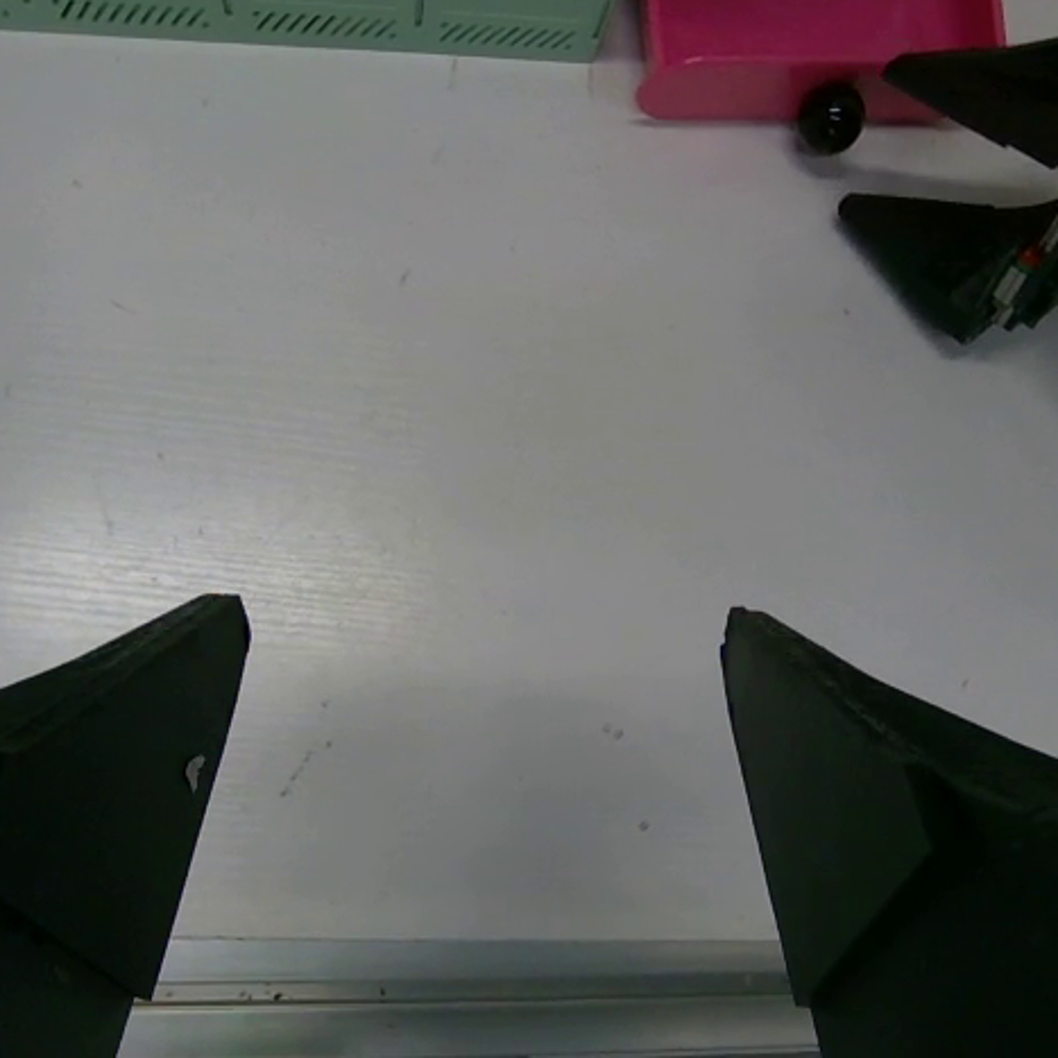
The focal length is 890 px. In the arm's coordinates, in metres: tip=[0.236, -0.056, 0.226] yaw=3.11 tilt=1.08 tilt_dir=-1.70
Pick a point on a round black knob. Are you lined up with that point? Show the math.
Round black knob: at (834, 112)
Where the gripper would land if lowered vertically: (405, 663)
Offset right in the image ≈ 0.179 m
Offset up in the image ≈ 0.242 m
Image right, in the arm's axes = (cos(yaw), sin(yaw)) = (cos(3.11), sin(3.11)) = (-1.000, 0.032)
Image up, in the arm's axes = (-sin(yaw), cos(yaw)) = (-0.032, -1.000)
Move = offset right × image right + offset up × image up = 0.179 × (-1.000, 0.032) + 0.242 × (-0.032, -1.000) = (-0.187, -0.236) m
Goal = tip + move = (0.236, -0.056) + (-0.187, -0.236) = (0.049, -0.292) m
Distance to move = √((-0.187)² + (-0.236)²) = 0.301 m
Lined up (within 0.02 m)? 0.301 ≥ 0.02, so no
